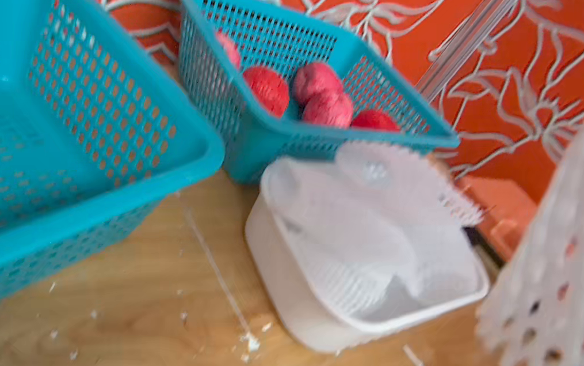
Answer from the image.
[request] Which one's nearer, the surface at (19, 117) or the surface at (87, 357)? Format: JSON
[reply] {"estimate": "surface at (87, 357)"}
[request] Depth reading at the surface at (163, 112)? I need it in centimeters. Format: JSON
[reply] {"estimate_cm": 27.6}
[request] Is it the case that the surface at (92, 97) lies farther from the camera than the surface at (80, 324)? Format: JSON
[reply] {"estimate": true}
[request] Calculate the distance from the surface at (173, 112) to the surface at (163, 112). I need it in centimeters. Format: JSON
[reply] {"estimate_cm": 1.0}
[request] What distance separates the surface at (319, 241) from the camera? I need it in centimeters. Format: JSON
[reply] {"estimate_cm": 31.2}
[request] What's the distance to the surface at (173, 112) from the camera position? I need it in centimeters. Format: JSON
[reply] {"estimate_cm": 27.2}
